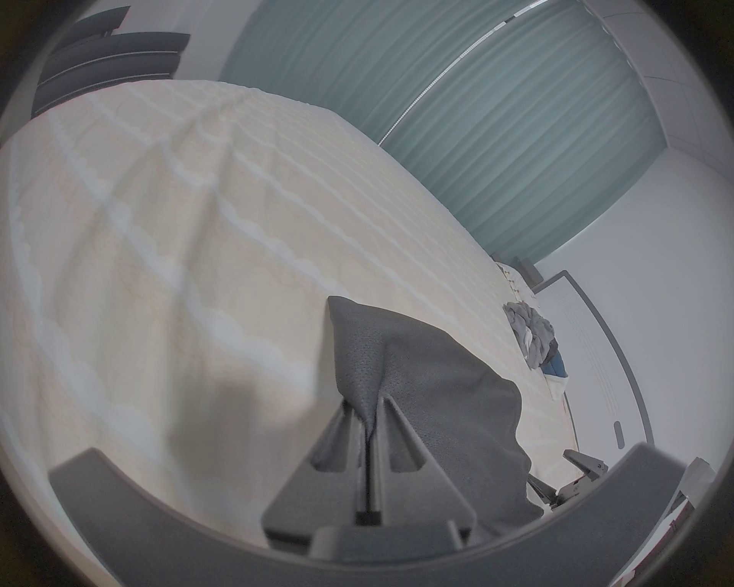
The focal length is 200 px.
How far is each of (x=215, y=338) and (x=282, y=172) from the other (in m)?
0.209

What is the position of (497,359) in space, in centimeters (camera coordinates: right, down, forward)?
(25.1, 12.6, 32.5)

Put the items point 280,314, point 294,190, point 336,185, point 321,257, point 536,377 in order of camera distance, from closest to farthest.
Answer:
1. point 280,314
2. point 321,257
3. point 294,190
4. point 336,185
5. point 536,377

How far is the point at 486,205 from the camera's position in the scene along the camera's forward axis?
1344mm

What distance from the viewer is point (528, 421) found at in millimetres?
293

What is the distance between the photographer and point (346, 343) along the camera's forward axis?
0.109 metres

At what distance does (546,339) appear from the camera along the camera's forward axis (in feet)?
1.630

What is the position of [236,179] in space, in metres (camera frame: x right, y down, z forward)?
(-0.123, -0.109, 0.152)

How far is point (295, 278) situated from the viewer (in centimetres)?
14.6

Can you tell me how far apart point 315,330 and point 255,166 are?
19.3cm

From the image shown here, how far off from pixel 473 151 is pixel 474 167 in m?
0.117

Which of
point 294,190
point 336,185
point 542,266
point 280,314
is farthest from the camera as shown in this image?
point 542,266

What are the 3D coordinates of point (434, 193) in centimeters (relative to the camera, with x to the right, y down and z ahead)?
(53.3, -77.4, 138.7)

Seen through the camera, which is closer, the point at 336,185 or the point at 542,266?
the point at 336,185

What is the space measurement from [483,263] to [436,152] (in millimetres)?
947

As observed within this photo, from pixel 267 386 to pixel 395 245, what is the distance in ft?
0.825

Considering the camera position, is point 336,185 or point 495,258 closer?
point 336,185

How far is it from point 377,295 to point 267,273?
0.349 feet

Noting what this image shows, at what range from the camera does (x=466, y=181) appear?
4.168ft

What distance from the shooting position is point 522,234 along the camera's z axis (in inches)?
55.14

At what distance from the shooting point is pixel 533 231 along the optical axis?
1.346 m

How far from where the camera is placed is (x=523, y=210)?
1.272 meters

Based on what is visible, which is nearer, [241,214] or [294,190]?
[241,214]
